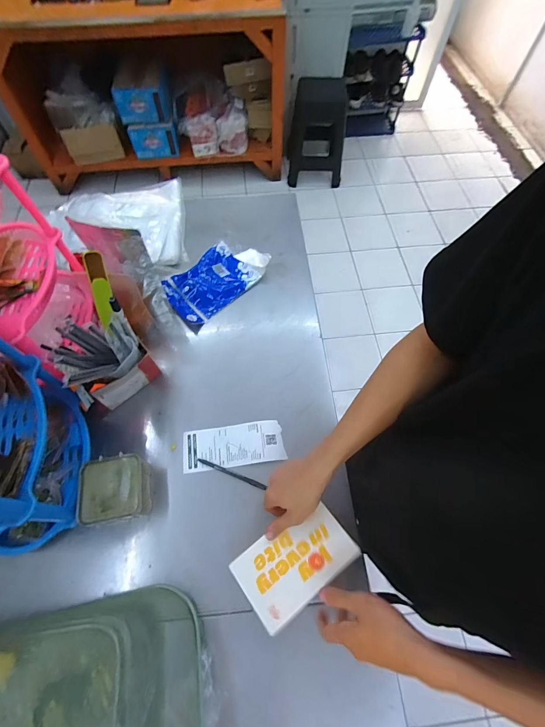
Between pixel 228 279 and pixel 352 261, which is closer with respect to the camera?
pixel 228 279

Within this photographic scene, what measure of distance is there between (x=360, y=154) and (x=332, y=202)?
0.568m

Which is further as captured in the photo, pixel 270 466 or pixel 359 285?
pixel 359 285

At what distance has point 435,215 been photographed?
7.159ft

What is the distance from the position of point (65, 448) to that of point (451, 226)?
2398 mm

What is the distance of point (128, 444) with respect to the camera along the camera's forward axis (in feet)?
2.660

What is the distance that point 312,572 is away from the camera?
1.618 feet

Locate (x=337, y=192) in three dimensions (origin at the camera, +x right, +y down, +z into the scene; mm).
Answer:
(448, -1172, 2255)

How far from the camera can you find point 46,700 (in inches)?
17.47

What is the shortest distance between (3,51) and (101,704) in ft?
7.069

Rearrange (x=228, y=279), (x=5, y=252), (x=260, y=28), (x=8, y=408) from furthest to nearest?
(x=260, y=28) > (x=228, y=279) > (x=5, y=252) > (x=8, y=408)

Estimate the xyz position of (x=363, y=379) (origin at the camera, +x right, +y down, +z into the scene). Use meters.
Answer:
(0.463, 0.079, 1.671)

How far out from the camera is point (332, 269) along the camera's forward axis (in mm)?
1943

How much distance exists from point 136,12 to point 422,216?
1.822 meters

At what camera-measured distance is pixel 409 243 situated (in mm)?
2071

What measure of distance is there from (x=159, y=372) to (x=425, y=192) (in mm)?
2390

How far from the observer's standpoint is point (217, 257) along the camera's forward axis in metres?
0.821

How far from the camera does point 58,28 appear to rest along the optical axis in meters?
1.312

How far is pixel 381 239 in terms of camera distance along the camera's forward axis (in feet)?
6.868

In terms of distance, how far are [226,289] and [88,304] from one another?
302 millimetres

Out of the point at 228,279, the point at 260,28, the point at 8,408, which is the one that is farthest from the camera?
the point at 260,28

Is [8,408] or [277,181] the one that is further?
[277,181]

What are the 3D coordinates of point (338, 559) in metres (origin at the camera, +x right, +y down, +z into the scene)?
(0.101, 0.301, 0.505)
